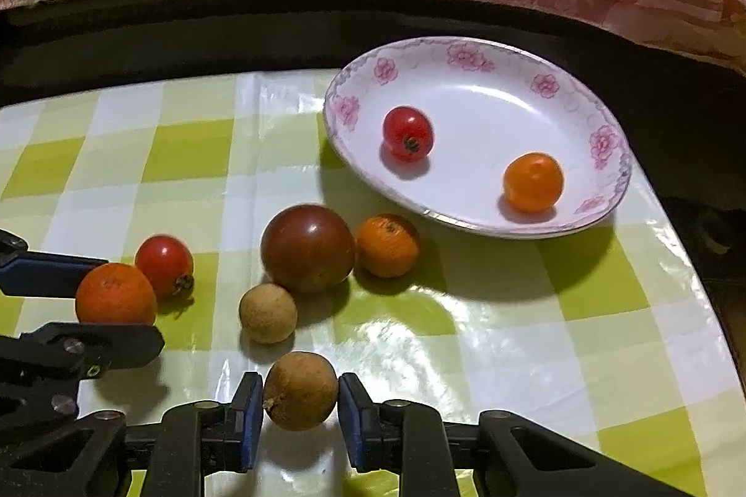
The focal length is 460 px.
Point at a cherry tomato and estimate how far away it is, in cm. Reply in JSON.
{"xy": [408, 132], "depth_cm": 23.6}
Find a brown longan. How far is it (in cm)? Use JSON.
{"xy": [299, 390], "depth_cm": 13.5}
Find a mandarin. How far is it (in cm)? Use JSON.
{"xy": [113, 294], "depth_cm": 15.9}
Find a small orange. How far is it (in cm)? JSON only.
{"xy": [534, 182], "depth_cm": 20.9}
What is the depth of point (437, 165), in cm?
25.2
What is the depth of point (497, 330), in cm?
19.6
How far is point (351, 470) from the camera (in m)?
0.166
